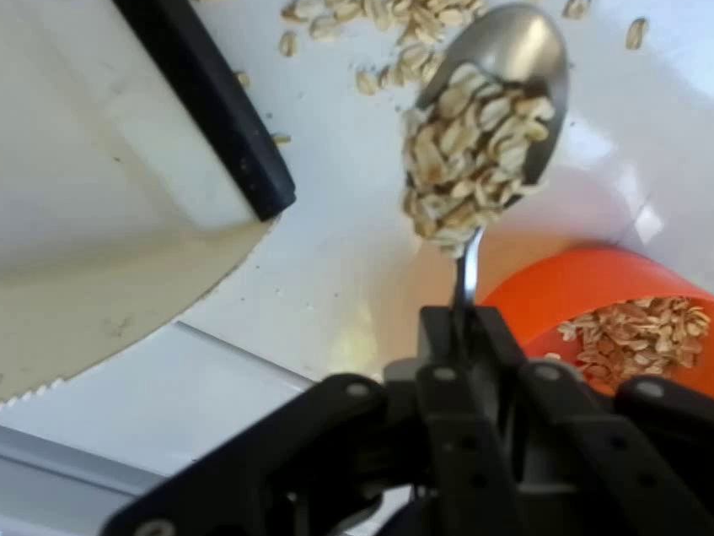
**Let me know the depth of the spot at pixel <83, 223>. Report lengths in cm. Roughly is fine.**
Depth: 21 cm.

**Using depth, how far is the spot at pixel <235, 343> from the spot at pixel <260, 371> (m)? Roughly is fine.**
It comes to 0.02 m.

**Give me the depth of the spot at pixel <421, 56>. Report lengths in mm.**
199 mm.

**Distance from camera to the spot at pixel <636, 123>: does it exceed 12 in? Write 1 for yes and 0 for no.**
0

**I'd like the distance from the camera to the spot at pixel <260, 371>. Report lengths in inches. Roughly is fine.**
That's 11 in.

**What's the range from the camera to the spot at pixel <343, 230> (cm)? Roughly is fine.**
Roughly 23 cm from the viewpoint.

